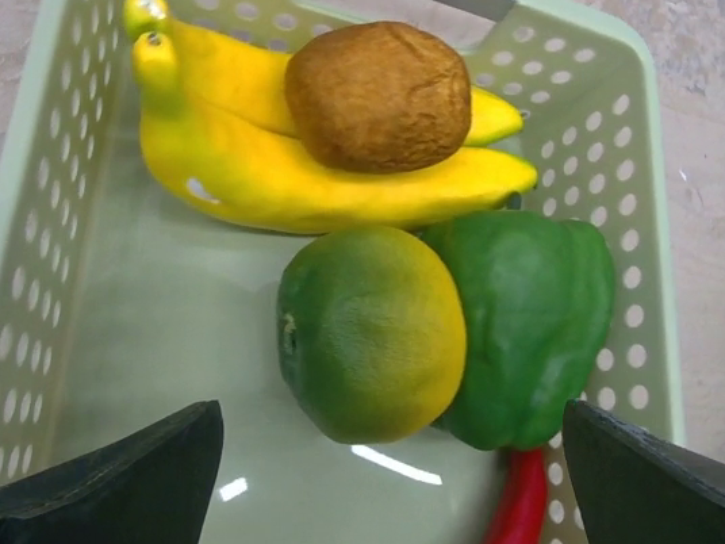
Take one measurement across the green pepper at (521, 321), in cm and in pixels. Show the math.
True size ≈ 8.7 cm
Edges: (513, 212), (532, 446)
Size in the image = √((532 − 513)² + (446 − 212)²) = 235 px
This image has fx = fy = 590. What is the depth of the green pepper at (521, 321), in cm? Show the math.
Depth = focal length × true size / size in the image = 590 × 8.7 / 235 = 21.8 cm
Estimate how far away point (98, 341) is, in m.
0.210
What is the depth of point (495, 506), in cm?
25.1
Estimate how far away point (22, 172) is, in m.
0.140
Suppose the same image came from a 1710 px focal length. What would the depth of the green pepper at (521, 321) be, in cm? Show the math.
Depth = focal length × true size / size in the image = 1710 × 8.7 / 235 = 63.3 cm
